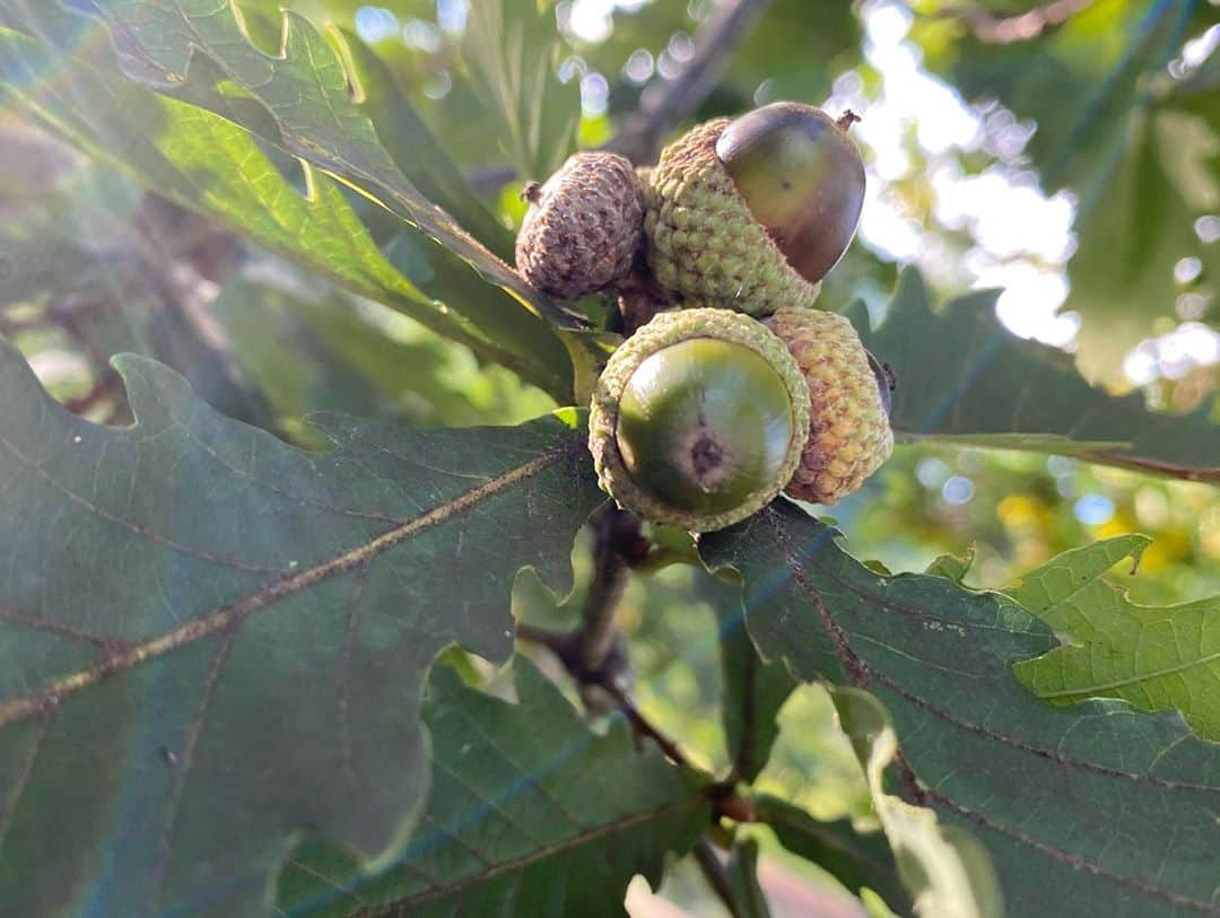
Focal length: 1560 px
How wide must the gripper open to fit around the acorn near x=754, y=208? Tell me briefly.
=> 2.0 cm wide.
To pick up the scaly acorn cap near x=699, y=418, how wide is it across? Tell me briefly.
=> About 2.0 cm.
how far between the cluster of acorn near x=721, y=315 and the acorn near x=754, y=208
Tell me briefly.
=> It's about 1.7 cm.
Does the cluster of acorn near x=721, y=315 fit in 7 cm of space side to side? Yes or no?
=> Yes.
